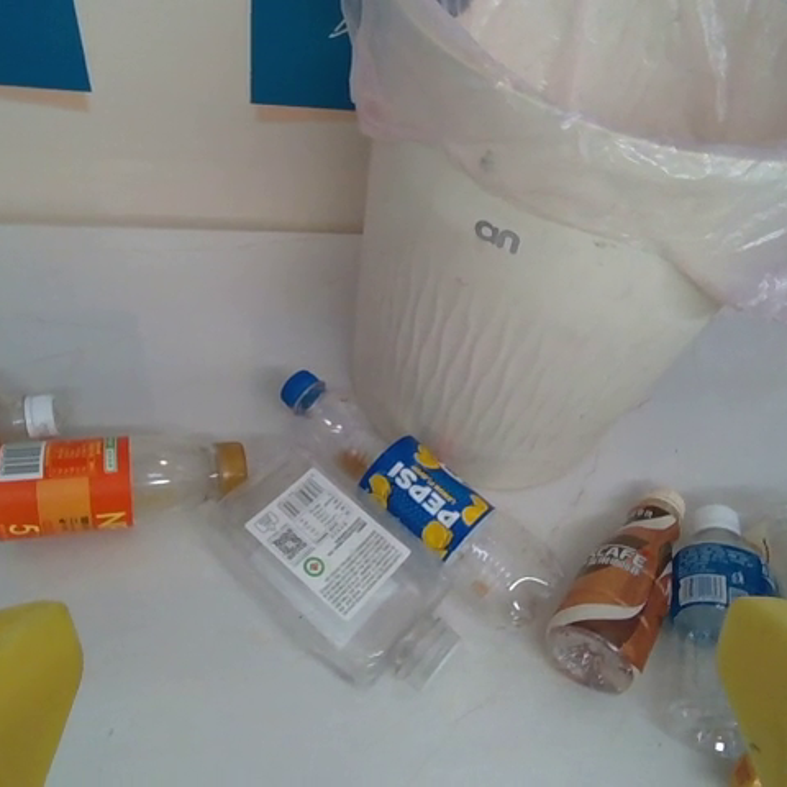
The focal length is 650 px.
If a tool must reach the orange label at pixel <53, 487> from the side facing the blue label at pixel <440, 509>, is that left or right, from the camera's view? Answer in JSON. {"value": "right"}
If the gripper were directly over the blue label at pixel <440, 509> but should be over the orange label at pixel <53, 487>, which way should it shift to correct the error, right or left? Answer in JSON. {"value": "left"}
